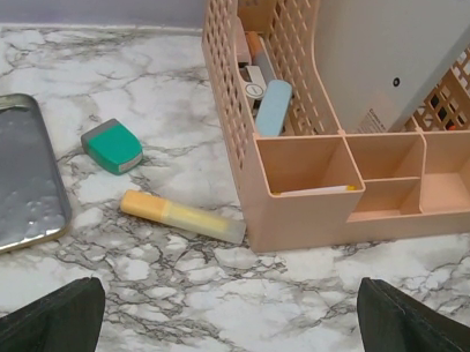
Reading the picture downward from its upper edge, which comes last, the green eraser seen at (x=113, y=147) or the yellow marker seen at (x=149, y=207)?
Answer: the yellow marker
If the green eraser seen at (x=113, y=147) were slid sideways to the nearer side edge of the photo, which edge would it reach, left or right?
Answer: left
